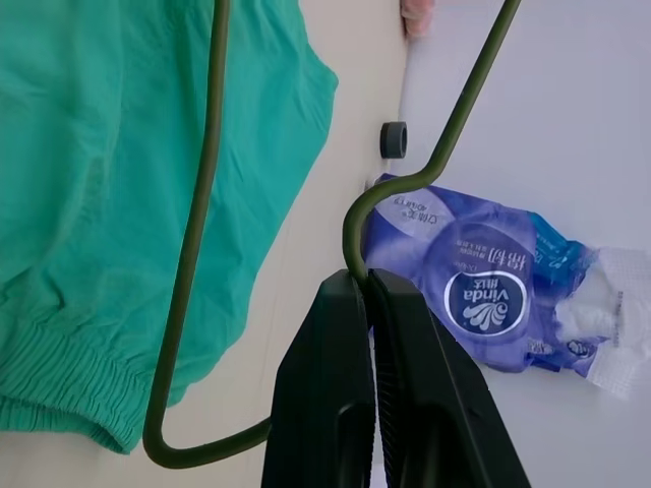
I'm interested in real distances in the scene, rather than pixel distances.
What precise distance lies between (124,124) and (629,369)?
0.66 metres

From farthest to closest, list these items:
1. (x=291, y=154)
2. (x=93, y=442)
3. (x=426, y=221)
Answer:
1. (x=426, y=221)
2. (x=291, y=154)
3. (x=93, y=442)

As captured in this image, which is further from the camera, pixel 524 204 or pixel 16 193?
pixel 524 204

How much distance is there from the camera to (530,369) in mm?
583

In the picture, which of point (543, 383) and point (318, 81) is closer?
point (318, 81)

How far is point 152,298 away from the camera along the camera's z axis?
0.18 metres

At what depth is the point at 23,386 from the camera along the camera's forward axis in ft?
0.46

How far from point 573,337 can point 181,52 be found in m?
0.59

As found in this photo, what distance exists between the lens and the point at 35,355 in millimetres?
142

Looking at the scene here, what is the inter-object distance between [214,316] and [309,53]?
251mm

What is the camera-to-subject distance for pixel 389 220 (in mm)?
565

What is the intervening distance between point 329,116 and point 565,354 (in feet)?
1.51

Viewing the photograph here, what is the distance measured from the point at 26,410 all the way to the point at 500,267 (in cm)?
55.2

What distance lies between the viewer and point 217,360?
22.5cm

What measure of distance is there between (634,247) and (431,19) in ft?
1.71

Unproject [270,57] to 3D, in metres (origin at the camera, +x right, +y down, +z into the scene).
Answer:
(-0.037, -0.136, 0.292)

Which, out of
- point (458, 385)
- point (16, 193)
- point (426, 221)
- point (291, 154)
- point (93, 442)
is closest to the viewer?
point (458, 385)

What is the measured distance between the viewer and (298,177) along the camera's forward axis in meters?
0.34

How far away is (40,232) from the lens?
0.13 meters

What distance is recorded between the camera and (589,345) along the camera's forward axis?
1.798 ft

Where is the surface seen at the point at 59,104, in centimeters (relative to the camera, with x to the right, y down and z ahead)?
(-8.8, -4.7, 13.5)

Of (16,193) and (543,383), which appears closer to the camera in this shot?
(16,193)

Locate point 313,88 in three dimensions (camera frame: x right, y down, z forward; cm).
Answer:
(-0.6, -13.7, 35.4)
